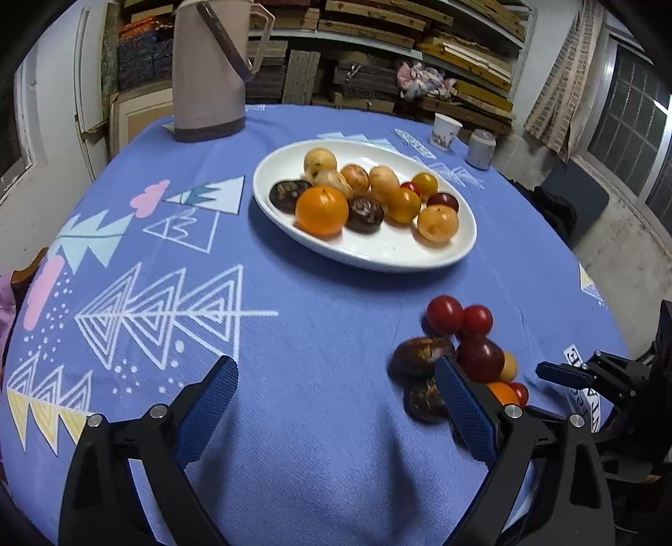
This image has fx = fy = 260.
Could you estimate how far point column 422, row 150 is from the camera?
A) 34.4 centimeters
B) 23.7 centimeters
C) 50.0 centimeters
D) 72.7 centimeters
C

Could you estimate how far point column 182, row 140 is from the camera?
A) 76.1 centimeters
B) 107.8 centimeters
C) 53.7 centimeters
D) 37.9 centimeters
D

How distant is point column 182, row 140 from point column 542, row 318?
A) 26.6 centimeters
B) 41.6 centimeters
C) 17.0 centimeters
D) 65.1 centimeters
D

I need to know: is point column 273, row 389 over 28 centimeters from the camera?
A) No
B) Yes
A

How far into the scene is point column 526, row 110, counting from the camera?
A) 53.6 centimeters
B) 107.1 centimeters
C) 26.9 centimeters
B

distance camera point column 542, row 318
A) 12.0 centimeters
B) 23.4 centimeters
B

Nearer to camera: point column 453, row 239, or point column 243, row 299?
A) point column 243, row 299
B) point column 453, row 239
A

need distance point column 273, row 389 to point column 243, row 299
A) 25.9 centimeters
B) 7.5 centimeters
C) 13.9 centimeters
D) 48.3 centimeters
B

